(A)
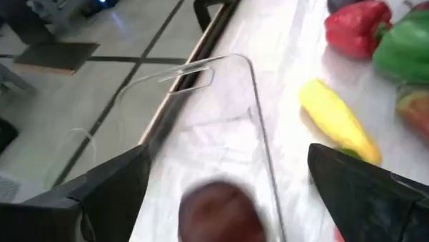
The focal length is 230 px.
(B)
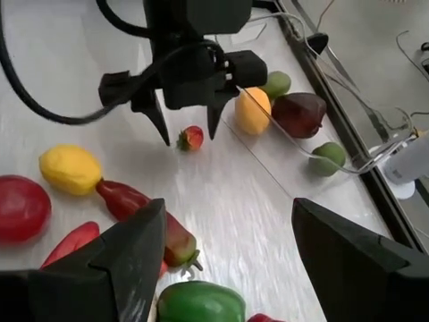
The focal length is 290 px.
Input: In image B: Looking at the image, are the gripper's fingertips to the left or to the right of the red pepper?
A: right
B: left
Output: A
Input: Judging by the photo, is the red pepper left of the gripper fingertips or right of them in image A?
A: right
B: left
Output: A
